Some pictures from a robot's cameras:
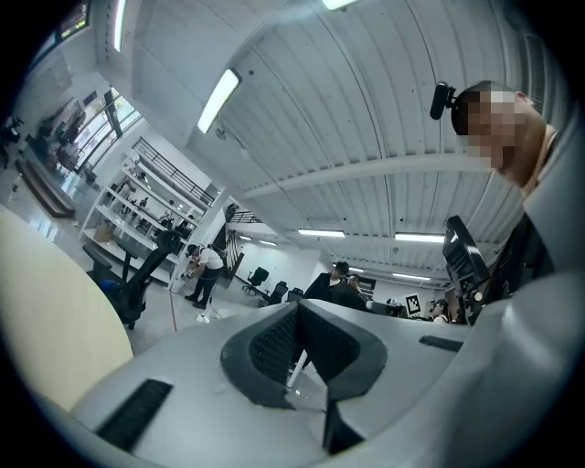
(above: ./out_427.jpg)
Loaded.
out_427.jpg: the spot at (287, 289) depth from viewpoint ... 4.26 m
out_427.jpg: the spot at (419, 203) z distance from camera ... 1.70 m
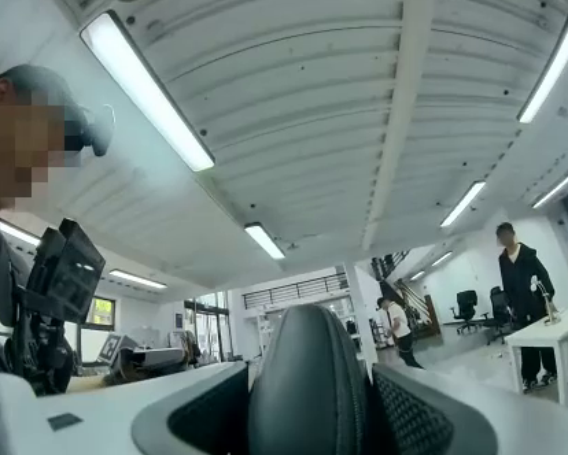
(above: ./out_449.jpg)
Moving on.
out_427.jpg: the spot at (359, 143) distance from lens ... 1.41 m
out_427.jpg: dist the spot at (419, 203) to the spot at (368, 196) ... 0.83 m
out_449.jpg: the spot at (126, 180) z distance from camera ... 1.91 m
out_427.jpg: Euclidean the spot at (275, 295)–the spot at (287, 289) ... 0.44 m
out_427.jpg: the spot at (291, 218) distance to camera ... 3.94 m
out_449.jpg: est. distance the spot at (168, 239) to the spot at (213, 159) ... 2.02 m
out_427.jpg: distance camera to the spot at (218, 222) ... 4.80 m
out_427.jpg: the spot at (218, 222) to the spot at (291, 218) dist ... 2.88 m
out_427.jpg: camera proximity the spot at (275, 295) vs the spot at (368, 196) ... the spot at (368, 196)
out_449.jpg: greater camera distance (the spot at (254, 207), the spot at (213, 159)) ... the spot at (254, 207)
